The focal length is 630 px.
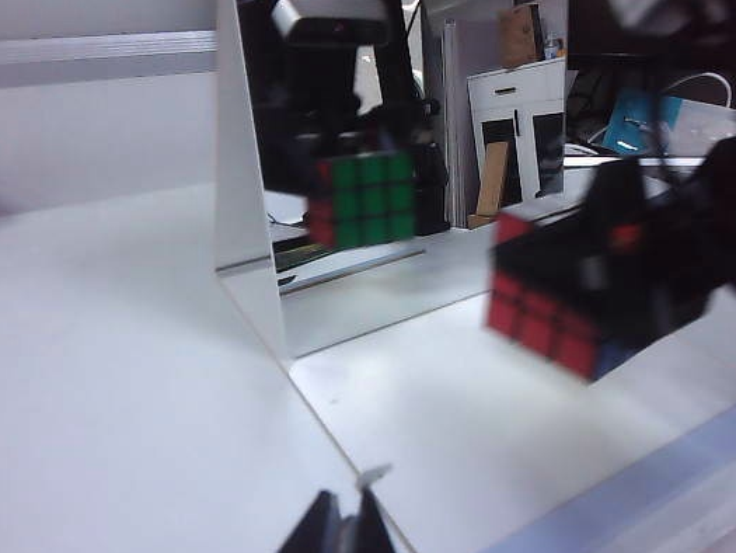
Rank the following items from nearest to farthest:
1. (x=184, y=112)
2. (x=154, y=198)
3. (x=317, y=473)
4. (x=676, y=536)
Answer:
(x=676, y=536), (x=317, y=473), (x=154, y=198), (x=184, y=112)

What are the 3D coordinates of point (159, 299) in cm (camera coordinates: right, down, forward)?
(-12.2, 1.3, 38.3)

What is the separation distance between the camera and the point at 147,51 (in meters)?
0.563

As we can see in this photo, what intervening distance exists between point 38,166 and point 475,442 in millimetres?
463

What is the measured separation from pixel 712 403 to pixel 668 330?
134mm

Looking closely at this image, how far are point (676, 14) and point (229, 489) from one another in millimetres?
235

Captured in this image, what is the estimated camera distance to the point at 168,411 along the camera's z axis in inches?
11.59

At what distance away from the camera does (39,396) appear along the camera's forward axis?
0.306 m

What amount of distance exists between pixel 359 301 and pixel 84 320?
15.1cm

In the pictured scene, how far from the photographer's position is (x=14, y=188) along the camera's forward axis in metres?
0.558

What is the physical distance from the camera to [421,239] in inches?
17.69

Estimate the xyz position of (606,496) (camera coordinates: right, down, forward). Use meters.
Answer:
(0.092, 0.085, 0.245)

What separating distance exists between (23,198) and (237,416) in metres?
0.382

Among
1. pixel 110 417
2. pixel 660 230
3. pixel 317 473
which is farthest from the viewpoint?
pixel 110 417

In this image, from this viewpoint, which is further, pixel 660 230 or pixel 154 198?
pixel 154 198

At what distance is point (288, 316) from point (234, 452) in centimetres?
10.4

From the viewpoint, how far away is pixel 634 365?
0.317 metres

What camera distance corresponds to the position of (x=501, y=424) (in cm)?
28.1

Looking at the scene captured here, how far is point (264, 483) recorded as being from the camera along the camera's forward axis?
256mm

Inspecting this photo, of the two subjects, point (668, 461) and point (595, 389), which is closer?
point (668, 461)

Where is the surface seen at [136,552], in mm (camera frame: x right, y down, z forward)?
(-79, 95, 230)

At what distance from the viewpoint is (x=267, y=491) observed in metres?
0.253

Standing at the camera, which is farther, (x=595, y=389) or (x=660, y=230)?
(x=595, y=389)
